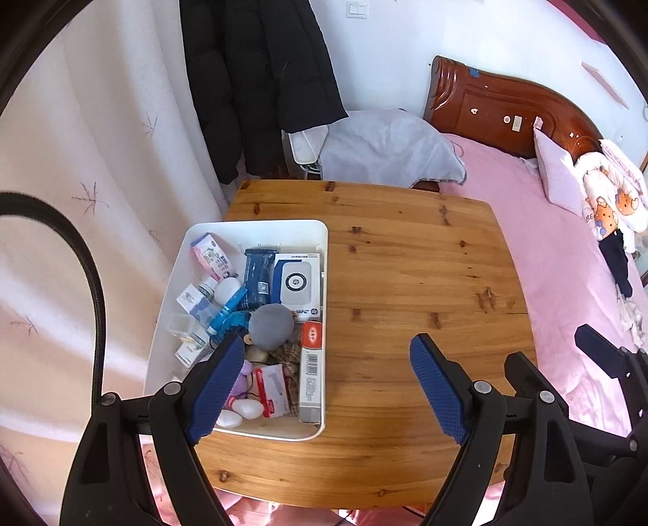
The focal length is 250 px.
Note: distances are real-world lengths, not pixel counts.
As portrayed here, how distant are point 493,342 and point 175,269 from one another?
536 mm

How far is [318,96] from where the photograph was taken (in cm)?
54.9

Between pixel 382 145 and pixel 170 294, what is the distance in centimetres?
77.9

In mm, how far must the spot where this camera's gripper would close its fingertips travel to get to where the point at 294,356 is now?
206

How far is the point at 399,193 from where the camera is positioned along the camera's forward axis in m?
0.533

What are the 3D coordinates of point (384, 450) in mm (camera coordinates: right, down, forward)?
(81, 246, 267)

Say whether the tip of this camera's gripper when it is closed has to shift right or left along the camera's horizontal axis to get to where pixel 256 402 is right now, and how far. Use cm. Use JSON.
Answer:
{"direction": "left", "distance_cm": 7.9}

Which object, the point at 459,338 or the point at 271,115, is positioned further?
the point at 271,115

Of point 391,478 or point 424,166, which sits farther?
point 424,166

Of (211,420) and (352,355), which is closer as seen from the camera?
(211,420)

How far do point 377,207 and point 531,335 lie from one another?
420 millimetres

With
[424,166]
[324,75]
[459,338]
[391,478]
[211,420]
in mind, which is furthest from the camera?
[424,166]

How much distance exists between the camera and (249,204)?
0.521 metres

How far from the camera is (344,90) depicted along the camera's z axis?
2.837 ft

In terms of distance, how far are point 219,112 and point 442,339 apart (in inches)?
27.15

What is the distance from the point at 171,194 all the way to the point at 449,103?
42.71 inches

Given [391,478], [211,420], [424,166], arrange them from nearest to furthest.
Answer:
[211,420]
[391,478]
[424,166]

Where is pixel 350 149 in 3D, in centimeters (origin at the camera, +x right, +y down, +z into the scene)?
(8.5, -40.3, 75.9)

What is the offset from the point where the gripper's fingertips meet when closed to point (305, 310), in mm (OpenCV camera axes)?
(-27, 21, 218)

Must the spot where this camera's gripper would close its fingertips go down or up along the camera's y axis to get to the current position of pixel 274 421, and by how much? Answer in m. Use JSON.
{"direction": "down", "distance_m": 0.147}

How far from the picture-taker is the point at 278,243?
412 millimetres

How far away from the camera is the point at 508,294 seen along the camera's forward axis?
1.284ft

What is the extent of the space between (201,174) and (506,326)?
68.1 cm

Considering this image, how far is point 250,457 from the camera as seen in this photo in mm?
261

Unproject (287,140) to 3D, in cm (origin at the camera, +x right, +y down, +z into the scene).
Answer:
(-12.3, -43.7, 74.6)

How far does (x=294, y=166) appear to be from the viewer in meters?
0.795

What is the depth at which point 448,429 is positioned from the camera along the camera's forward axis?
2.58 inches
